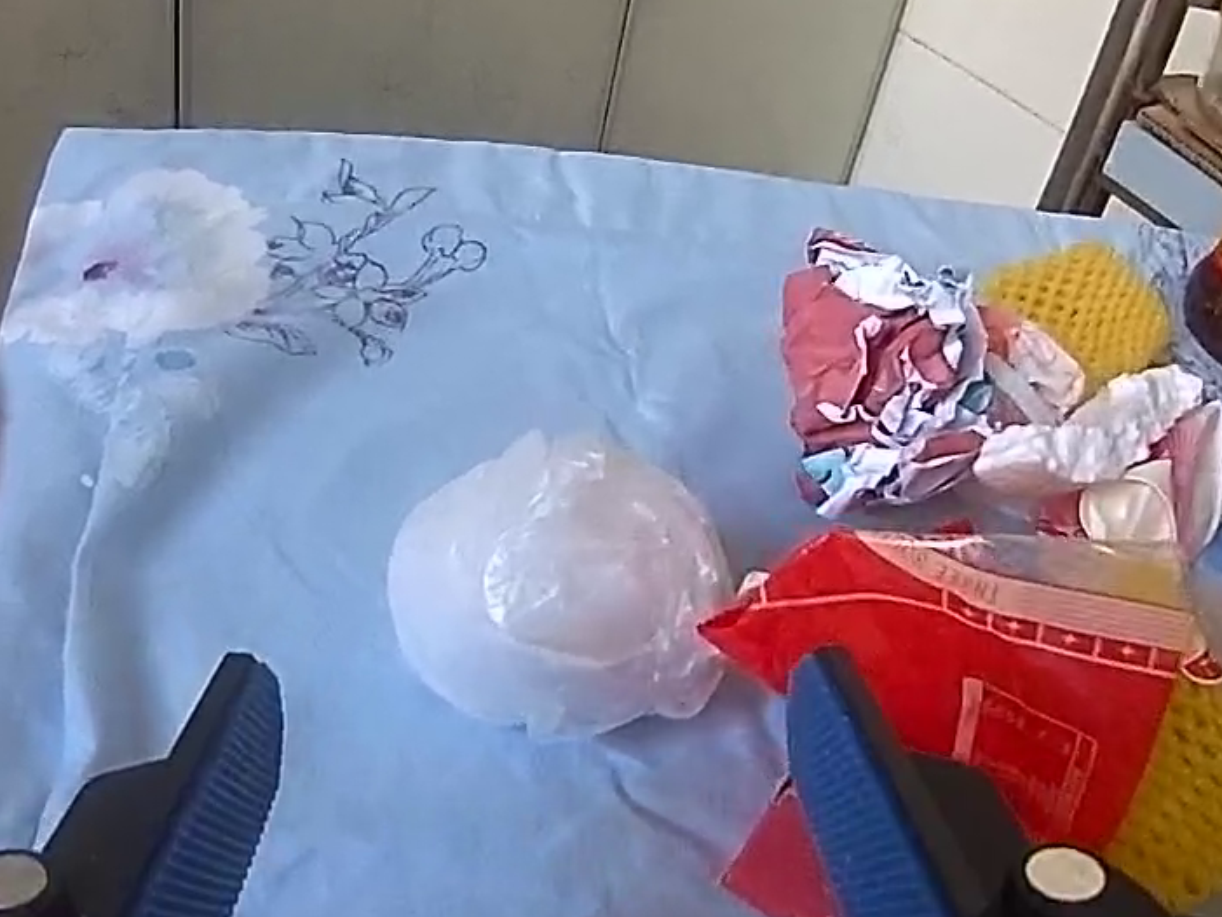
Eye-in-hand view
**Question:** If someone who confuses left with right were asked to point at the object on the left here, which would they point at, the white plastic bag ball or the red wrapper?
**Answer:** the red wrapper

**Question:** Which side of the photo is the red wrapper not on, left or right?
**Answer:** left

